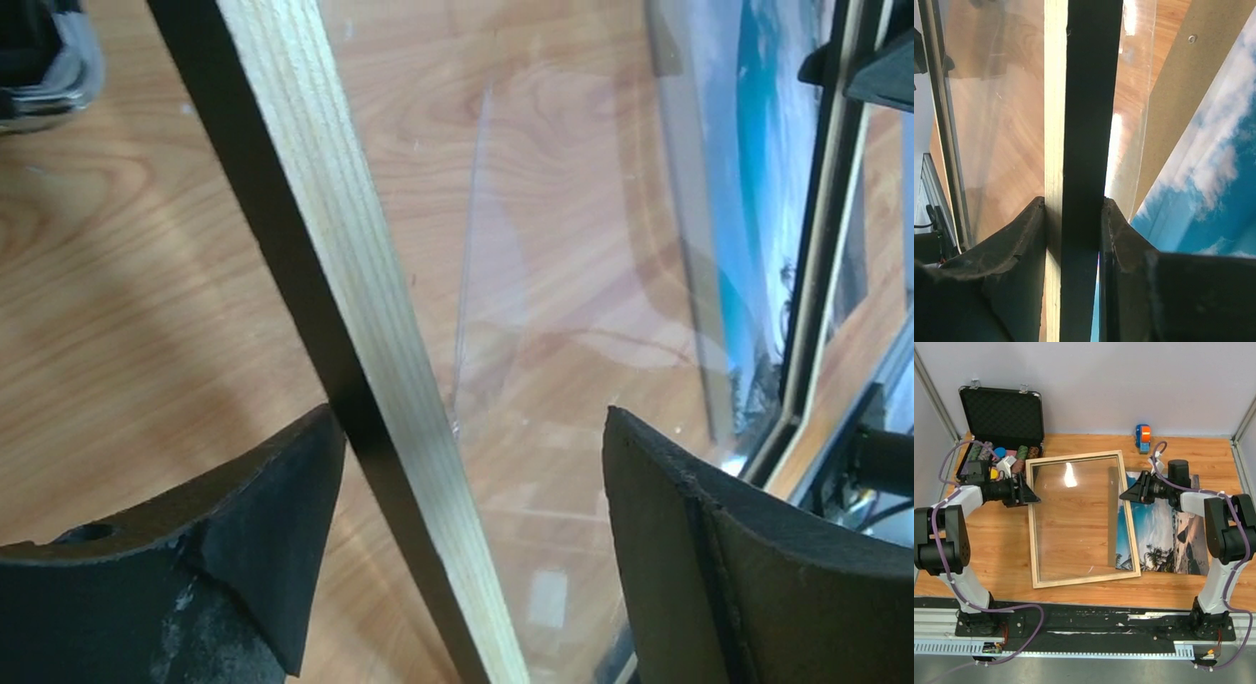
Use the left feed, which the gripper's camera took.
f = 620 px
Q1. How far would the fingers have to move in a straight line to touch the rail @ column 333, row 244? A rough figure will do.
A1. 6 cm

